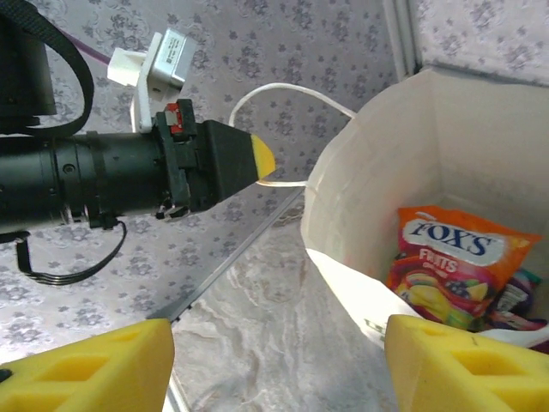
Let me know the depth of the point at (x=457, y=23). No need to be exact. -> about 22 inches
Length of the straight line joining the point at (x=453, y=195) and the point at (x=461, y=252)? No need to be exact. -> about 5 inches
Along the viewing direction, how far away is the point at (x=493, y=29)? No need to be exact. -> about 20 inches
distance camera the point at (x=364, y=384)
No need to be exact. -> about 16 inches
